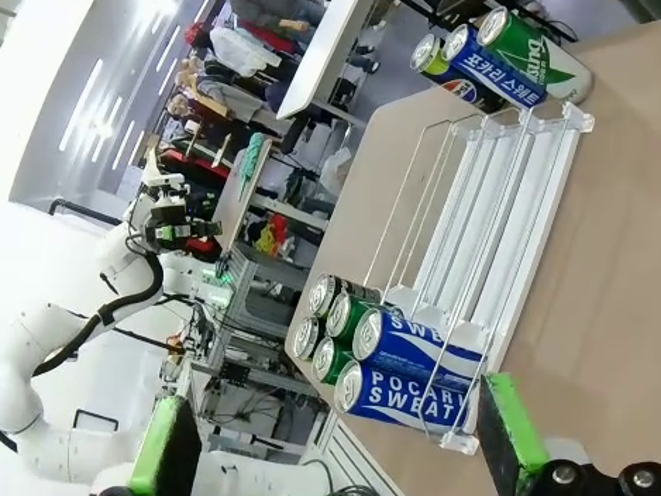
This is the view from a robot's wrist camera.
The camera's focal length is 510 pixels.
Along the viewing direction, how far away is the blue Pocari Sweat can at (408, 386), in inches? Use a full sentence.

The range from the camera to the blue Pocari Sweat can at (408, 386) is 18.7 in.

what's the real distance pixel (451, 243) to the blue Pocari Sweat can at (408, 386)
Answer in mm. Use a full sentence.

The vector from pixel (451, 243) to the blue Pocari Sweat can at (408, 386) has a length of 243 mm.

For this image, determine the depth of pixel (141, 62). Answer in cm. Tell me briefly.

Pixel (141, 62) lies at roughly 481.9 cm from the camera.

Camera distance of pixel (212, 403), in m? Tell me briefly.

The range from the camera to pixel (212, 403) is 3.222 m.

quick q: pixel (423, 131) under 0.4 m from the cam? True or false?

false

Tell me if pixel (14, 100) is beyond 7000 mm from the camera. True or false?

false

